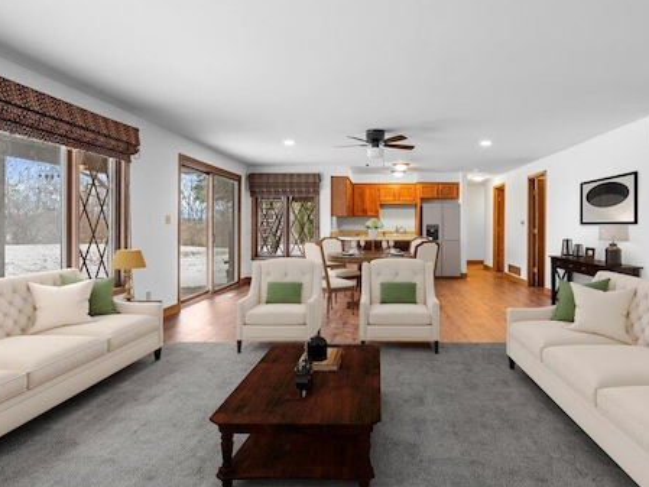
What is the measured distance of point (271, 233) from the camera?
868 cm

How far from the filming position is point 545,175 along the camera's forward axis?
6949 millimetres

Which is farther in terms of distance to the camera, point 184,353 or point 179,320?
point 179,320

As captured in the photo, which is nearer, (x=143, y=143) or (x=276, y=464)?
(x=276, y=464)

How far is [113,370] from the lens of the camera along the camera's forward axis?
3.32 metres

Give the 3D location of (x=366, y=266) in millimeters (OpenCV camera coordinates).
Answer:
(469, 236, 4279)

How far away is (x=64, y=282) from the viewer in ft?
12.0

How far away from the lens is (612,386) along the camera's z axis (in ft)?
6.45

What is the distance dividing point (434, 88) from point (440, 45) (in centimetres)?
92

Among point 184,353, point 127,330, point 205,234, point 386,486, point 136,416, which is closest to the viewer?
point 386,486

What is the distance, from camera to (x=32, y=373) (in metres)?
2.65

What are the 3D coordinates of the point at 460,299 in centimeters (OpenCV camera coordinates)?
(221, 90, 630)

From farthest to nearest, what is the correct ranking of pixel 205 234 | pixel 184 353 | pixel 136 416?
pixel 205 234 → pixel 184 353 → pixel 136 416

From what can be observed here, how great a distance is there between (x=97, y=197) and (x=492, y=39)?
411 centimetres

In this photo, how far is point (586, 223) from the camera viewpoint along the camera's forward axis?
5467mm

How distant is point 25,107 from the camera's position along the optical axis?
3362mm

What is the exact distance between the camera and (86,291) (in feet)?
11.6

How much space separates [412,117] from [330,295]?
8.69 feet

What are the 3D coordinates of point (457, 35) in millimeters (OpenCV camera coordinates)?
(885, -1381, 2497)

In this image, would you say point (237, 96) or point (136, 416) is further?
point (237, 96)

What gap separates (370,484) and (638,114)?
474cm

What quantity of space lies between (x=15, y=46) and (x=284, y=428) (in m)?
3.27

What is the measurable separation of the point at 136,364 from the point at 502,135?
501 cm
